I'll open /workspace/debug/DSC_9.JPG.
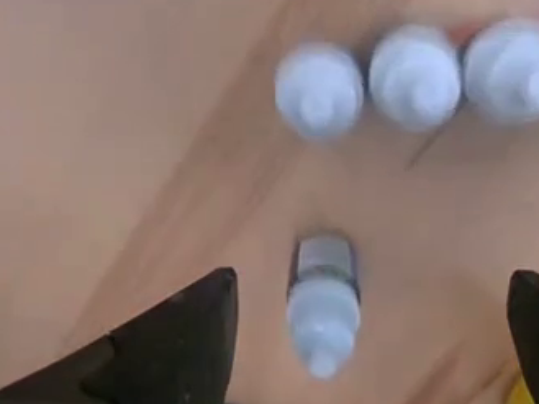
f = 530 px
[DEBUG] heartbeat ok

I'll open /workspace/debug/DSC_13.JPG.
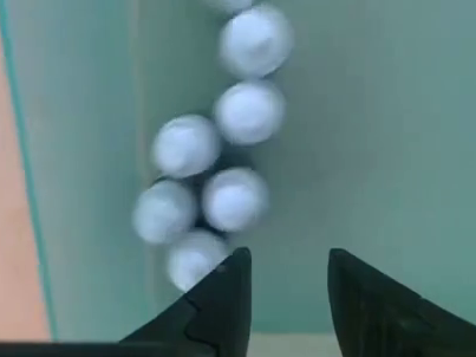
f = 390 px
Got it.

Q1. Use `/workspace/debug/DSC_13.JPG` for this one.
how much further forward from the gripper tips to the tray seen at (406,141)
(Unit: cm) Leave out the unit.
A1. 4.9

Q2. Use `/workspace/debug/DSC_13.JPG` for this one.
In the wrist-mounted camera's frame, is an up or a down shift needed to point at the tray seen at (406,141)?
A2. up

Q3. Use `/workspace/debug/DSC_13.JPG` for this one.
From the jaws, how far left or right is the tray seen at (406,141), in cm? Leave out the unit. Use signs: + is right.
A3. +4.9

